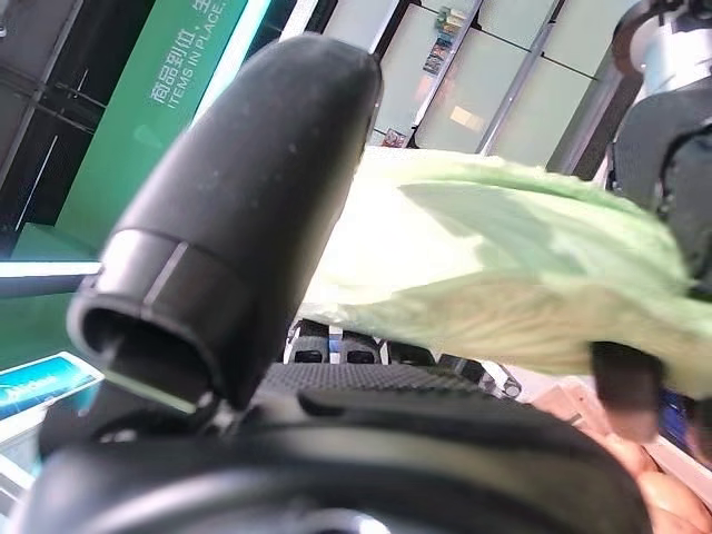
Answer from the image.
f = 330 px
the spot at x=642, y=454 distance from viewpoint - 45.3cm
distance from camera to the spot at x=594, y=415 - 55.0cm
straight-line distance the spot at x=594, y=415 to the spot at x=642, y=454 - 9.8cm
